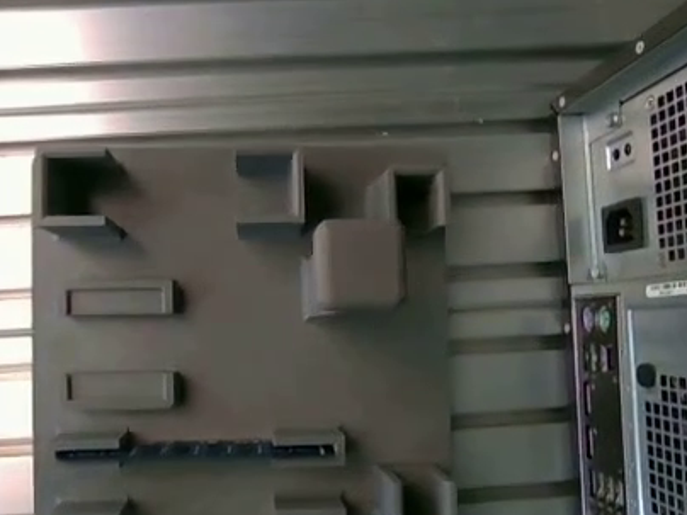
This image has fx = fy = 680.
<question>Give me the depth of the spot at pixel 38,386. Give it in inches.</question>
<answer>around 12.9 in</answer>
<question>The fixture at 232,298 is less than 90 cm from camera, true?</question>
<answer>yes</answer>
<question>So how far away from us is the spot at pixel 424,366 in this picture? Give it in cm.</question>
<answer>around 35.9 cm</answer>
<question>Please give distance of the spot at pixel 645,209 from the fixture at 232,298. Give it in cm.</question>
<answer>around 20.1 cm</answer>
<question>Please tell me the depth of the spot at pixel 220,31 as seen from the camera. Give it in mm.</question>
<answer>around 367 mm</answer>
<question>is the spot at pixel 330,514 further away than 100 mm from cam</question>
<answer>yes</answer>
